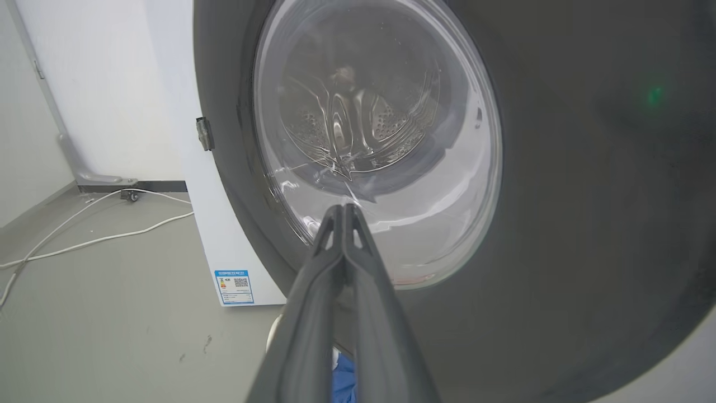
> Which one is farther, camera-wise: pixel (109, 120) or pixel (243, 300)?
pixel (109, 120)
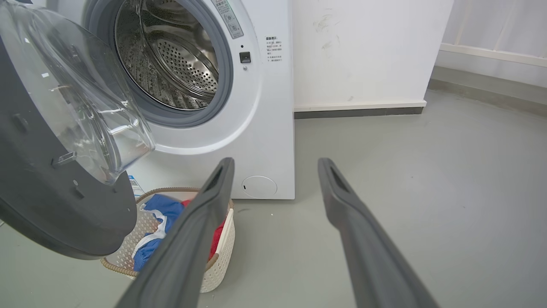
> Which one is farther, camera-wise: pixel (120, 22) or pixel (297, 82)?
pixel (297, 82)
